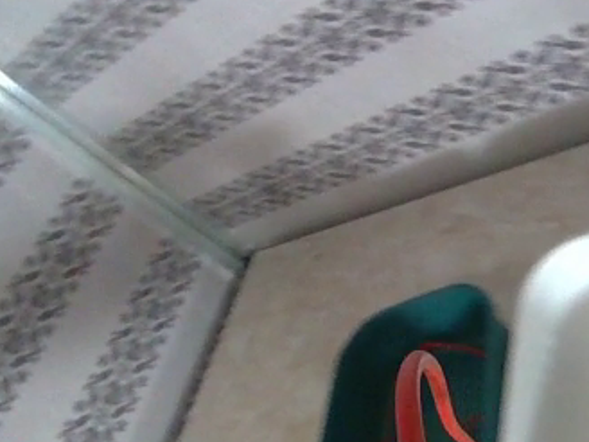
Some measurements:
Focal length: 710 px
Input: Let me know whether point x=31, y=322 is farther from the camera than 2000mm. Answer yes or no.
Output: No.
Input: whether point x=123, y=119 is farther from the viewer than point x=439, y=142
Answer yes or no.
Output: Yes.
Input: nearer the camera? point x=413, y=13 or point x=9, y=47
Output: point x=413, y=13
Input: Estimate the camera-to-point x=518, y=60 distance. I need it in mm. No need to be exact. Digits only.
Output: 621
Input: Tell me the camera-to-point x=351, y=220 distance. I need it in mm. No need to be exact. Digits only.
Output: 881
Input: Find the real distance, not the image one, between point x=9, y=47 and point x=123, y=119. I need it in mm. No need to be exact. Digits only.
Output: 138
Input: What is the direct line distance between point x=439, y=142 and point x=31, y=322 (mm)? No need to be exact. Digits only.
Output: 506
